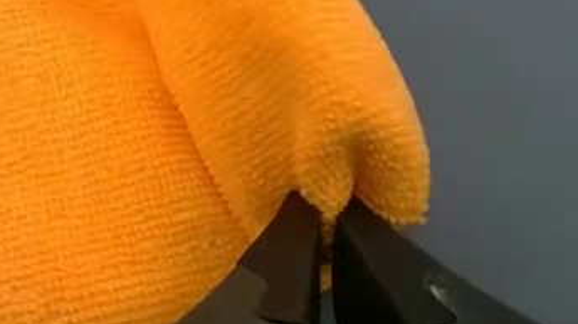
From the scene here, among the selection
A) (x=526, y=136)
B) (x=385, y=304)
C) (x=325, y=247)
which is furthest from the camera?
(x=526, y=136)

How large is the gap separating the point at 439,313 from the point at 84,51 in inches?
3.86

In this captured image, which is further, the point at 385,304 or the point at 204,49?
the point at 204,49

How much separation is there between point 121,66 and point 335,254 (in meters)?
0.067

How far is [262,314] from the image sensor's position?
63mm

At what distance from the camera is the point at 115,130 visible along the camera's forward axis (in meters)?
0.119

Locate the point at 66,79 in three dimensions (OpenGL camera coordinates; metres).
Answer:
(-0.051, 0.019, -0.121)

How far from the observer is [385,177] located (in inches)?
4.07

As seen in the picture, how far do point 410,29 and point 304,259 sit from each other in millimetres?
88

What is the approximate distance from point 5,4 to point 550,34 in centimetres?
14.6

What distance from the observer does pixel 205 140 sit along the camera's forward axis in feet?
0.383

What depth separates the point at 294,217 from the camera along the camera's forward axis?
0.312ft

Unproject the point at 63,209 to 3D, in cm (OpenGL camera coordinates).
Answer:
(-4.7, -1.0, -11.2)

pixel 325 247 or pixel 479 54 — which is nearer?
pixel 325 247

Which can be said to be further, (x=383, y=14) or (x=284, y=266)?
(x=383, y=14)

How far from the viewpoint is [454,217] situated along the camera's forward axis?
0.129 metres

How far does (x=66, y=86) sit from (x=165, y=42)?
0.025m

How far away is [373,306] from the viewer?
7.4cm

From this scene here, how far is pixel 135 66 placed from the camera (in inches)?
4.91

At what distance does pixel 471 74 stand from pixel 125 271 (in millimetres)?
100

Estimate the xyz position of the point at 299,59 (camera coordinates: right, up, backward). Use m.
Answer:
(0.002, 0.019, -0.102)

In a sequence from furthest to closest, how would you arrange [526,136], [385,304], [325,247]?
[526,136], [325,247], [385,304]

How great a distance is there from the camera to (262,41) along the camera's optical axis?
0.106 m
